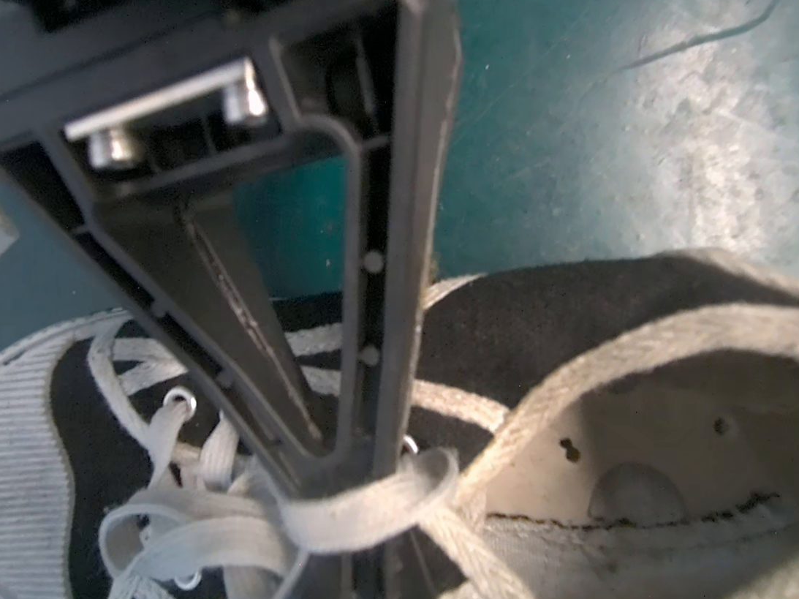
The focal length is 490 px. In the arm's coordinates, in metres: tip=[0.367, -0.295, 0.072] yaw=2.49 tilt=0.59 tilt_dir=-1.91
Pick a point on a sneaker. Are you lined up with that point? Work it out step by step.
Sneaker: at (750, 468)
Going straight down, the gripper lands at: (396, 440)
Offset right in the image ~ 0.087 m
Offset up in the image ~ 0.003 m
Image right, in the arm's axes = (cos(yaw), sin(yaw)) = (cos(2.49), sin(2.49)) = (-0.795, 0.606)
Image up, in the arm's axes = (-sin(yaw), cos(yaw)) = (-0.606, -0.795)
Move = offset right * image right + offset up * image up = 0.087 * (-0.795, 0.606) + 0.003 * (-0.606, -0.795) = (-0.071, 0.050) m
Goal = tip + move = (0.367, -0.295) + (-0.071, 0.050) = (0.296, -0.245) m
Distance to move = sqrt((-0.071)**2 + 0.050**2) = 0.087 m
Lined up (within 0.02 m)? 0.087 >= 0.02, so no
